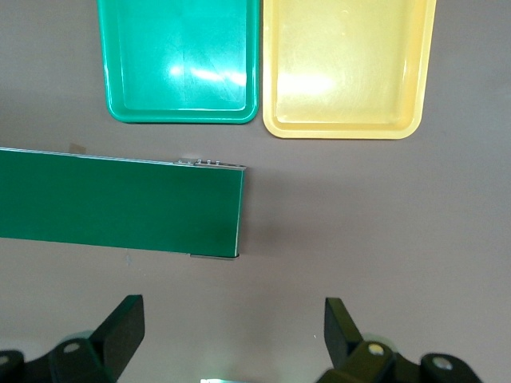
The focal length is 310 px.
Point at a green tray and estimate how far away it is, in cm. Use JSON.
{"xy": [181, 57], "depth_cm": 51.4}
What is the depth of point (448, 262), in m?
0.598
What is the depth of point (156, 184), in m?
0.493
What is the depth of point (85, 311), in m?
0.628
